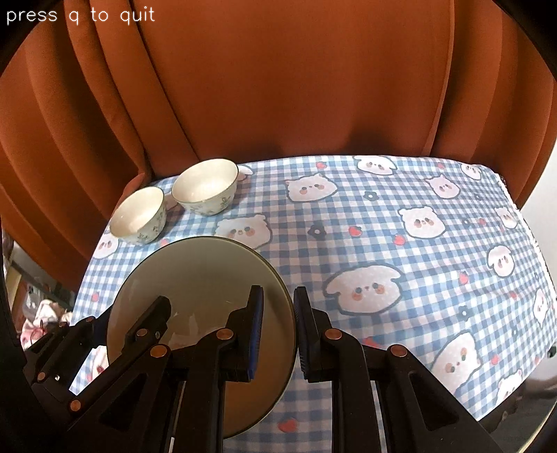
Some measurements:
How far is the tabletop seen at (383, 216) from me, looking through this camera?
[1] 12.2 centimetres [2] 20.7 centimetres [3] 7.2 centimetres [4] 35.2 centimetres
4
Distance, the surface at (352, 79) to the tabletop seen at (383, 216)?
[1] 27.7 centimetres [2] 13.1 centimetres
1
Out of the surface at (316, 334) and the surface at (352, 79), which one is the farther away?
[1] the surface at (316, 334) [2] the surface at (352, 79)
2
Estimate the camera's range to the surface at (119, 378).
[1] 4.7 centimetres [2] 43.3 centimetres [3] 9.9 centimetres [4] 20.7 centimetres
1
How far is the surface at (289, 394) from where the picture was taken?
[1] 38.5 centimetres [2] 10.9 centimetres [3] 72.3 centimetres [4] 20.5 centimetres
4
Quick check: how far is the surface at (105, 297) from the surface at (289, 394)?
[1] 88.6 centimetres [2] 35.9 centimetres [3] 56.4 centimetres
2
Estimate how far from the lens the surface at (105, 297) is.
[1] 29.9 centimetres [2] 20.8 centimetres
1
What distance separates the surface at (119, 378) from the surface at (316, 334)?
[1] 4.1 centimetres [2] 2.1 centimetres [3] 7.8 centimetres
3
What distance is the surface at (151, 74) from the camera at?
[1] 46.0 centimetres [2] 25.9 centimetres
2
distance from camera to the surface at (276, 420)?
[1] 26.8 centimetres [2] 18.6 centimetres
2
